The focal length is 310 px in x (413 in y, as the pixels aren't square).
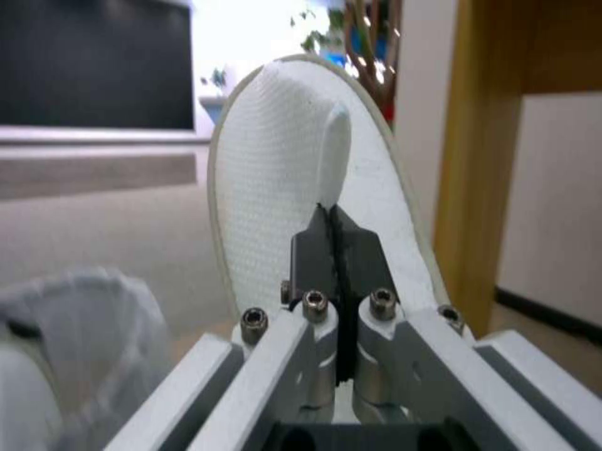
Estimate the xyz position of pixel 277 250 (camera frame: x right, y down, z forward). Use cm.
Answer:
(-1.2, 0.9, 15.1)

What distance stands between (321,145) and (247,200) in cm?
4.9

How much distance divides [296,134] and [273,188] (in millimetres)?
24

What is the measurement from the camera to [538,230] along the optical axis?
1171 millimetres

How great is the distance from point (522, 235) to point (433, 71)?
0.638m

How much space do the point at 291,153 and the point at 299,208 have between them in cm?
2.2

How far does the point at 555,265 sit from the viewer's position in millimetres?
1145

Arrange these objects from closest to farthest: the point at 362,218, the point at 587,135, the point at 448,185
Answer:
the point at 362,218
the point at 448,185
the point at 587,135

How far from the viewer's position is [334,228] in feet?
0.409

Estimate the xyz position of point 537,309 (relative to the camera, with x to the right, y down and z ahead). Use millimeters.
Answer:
(921, 250, 1193)

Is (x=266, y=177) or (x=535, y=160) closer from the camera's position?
(x=266, y=177)

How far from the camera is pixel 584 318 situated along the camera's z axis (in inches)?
43.36

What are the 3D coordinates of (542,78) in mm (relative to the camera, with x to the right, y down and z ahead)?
(678, -310, 860)

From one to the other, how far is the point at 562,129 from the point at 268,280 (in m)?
1.354

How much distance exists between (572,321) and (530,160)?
18.53 inches

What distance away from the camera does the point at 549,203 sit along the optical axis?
113.6 cm

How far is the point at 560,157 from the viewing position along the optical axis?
1094 mm

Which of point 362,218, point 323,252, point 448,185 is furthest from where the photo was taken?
point 448,185

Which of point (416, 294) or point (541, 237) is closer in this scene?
point (416, 294)

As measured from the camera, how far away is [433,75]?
4.459 feet

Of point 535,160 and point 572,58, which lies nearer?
point 572,58

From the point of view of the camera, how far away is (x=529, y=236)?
3.919ft

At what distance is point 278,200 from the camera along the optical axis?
0.515ft
